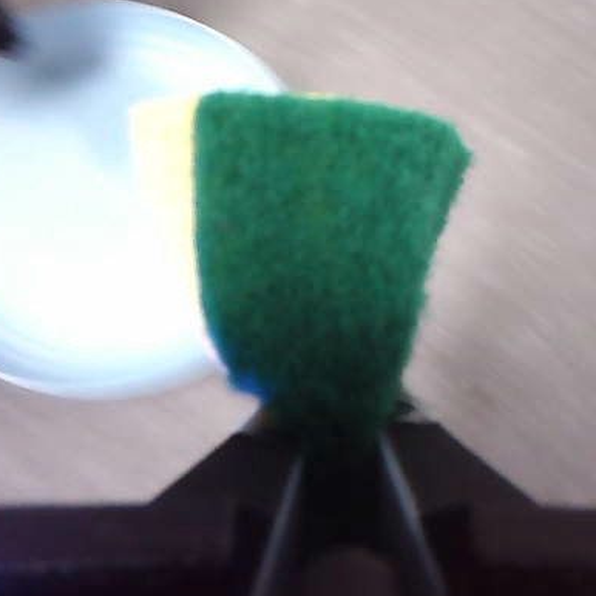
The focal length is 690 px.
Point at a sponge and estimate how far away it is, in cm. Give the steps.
Position in the image: (323, 193)
Edge pixels: (230, 379), (313, 98)
Size in pixels = sqrt((313 - 230)^2 + (379 - 98)^2) = 293 px
Actual size: about 4.2 cm
Depth = focal length * actual size / size in pixels = 690 * 4.2 / 293 = 9.9 cm
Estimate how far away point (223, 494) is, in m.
0.08
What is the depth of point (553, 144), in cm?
45.0
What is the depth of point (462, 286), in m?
0.39
